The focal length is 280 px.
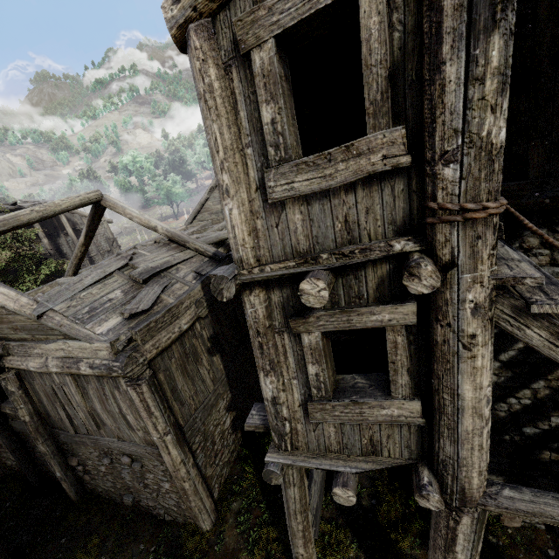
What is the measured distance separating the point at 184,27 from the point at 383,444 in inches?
199

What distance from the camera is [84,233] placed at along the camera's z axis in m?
11.1

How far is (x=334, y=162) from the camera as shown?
2564 mm

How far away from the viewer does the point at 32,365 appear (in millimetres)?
6996

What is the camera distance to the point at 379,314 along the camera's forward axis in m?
2.92

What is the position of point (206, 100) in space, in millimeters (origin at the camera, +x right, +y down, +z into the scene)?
(-704, -1733, 2699)

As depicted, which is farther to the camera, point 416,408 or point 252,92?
point 416,408

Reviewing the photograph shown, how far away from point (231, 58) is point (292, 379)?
3.59 m

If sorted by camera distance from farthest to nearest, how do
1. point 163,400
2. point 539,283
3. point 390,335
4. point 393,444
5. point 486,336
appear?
point 163,400 > point 393,444 > point 390,335 > point 486,336 > point 539,283

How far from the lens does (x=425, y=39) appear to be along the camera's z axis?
6.67 feet

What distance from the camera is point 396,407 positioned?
326cm

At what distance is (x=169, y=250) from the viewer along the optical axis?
31.0 feet

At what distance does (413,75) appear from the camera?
7.29 feet

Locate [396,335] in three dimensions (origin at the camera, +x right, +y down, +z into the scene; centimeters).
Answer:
(125, 60, 299)

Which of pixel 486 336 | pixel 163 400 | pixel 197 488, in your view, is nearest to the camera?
pixel 486 336

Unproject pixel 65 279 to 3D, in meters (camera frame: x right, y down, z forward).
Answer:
(-9.70, -0.02, 12.65)

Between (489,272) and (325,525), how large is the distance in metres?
7.22

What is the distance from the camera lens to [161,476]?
713 cm

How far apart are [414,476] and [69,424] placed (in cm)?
857

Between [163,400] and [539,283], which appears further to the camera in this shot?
[163,400]

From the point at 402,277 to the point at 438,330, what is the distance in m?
0.65

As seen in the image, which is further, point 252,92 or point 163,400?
point 163,400

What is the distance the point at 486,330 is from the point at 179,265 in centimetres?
813
